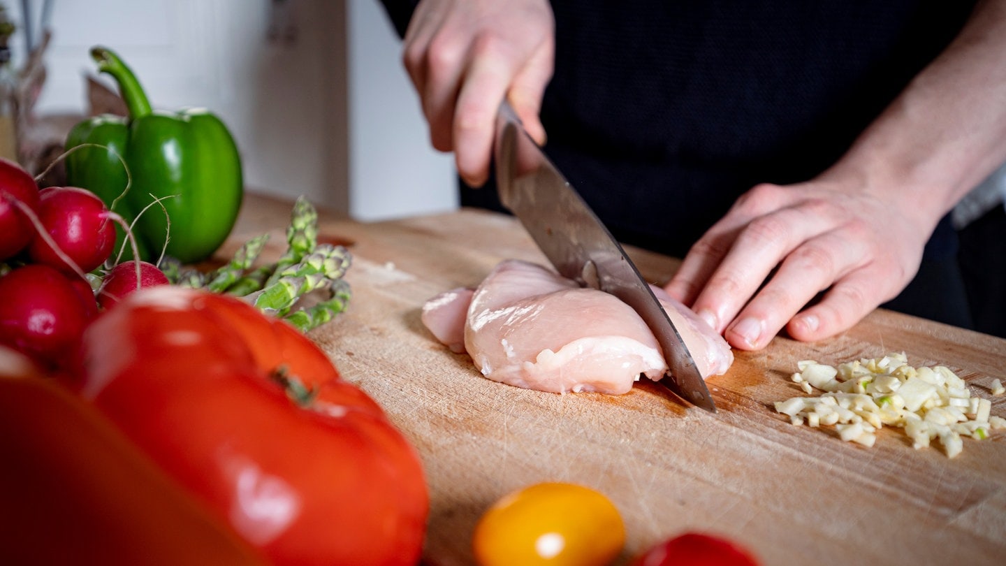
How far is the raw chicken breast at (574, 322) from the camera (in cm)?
51.6
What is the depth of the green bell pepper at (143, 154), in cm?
74.6
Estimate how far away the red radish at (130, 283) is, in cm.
46.7
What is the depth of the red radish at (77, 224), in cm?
45.4
